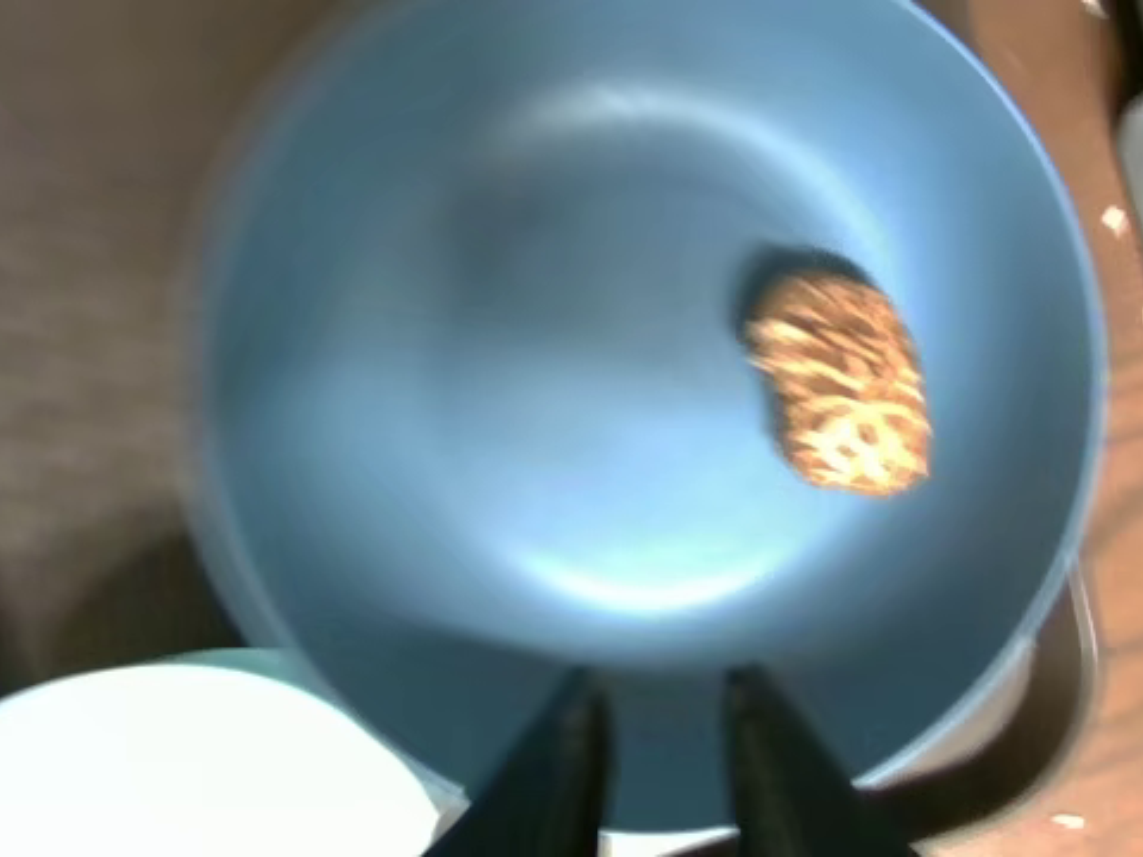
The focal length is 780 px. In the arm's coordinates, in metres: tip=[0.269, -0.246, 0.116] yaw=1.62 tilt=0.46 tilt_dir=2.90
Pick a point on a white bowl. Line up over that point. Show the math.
White bowl: pixel (113, 762)
Where the gripper would land: (599, 541)
Error right in the picture ≈ -0.107 m
Error up in the picture ≈ -0.042 m
Picture right, in the arm's axes = (cos(yaw), sin(yaw)) = (cos(1.62), sin(1.62)) = (-0.049, 0.999)
Picture up, in the arm's axes = (-sin(yaw), cos(yaw)) = (-0.999, -0.049)
Move = error right × picture right + error up × picture up = -0.107 × (-0.049, 0.999) + (-0.042) × (-0.999, -0.049) = (0.047, -0.105) m
New position = tip + move = (0.269, -0.246) + (0.047, -0.105) = (0.316, -0.351) m
Distance to move = √(0.047² + (-0.105)²) = 0.115 m
Lined up already (within 0.02 m)? 0.115 ≥ 0.02, so no
